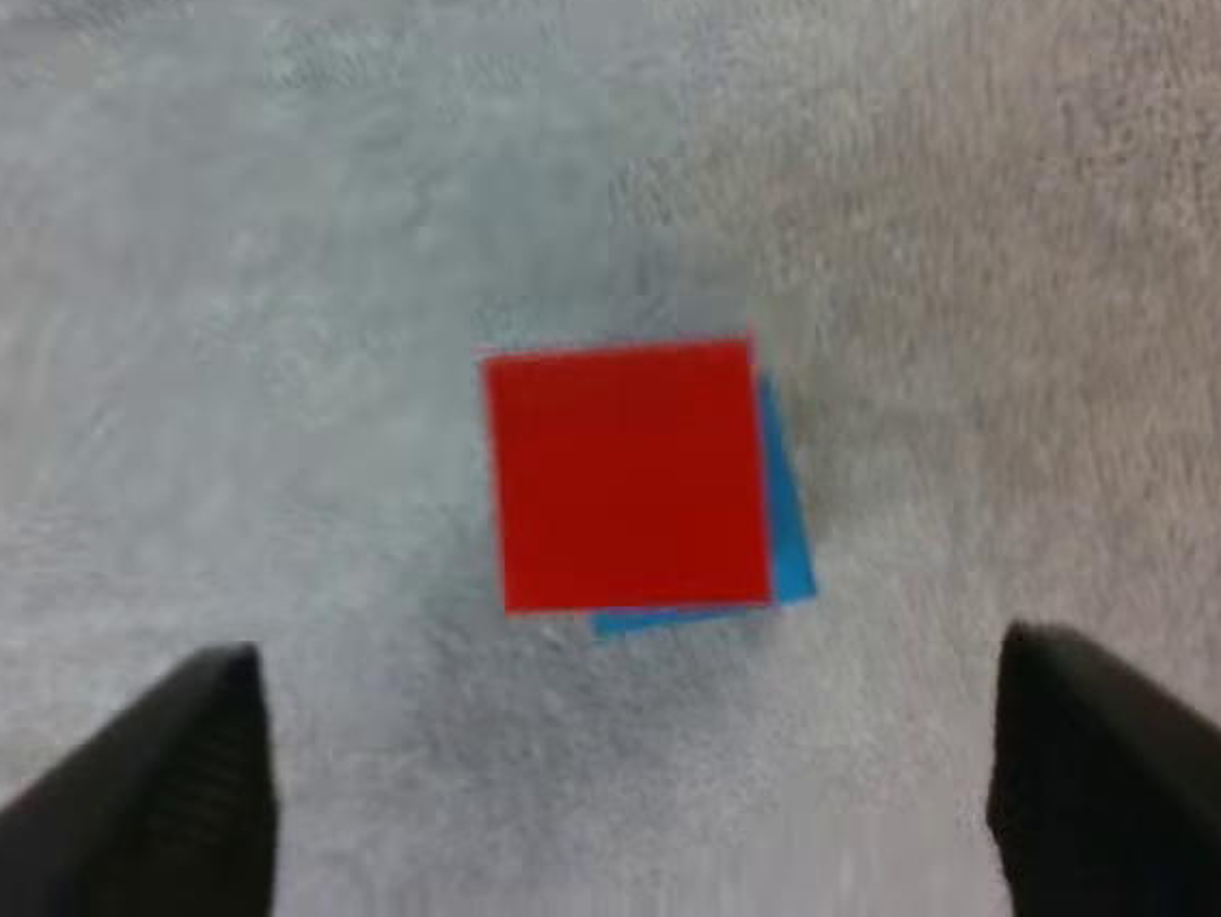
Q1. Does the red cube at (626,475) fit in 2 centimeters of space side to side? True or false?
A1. false

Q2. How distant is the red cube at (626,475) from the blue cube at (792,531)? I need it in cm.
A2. about 5.2 centimeters

